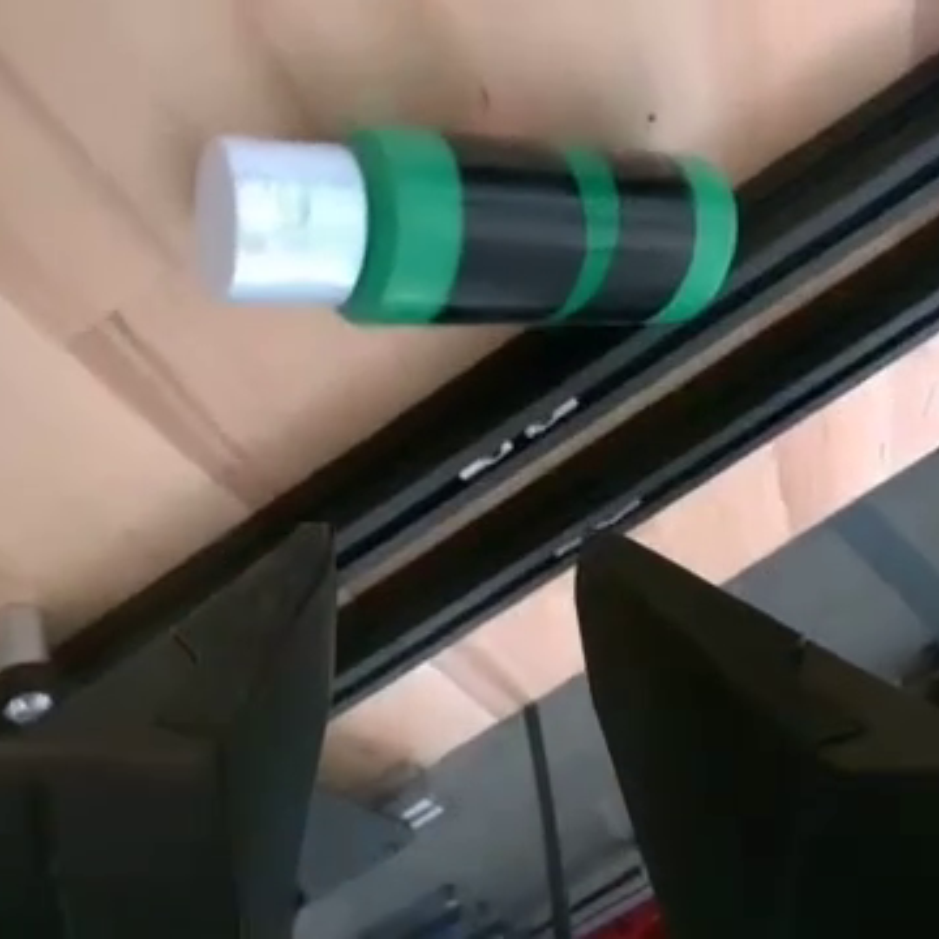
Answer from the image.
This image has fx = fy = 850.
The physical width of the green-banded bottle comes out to 31 mm.
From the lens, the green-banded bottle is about 138 mm away.
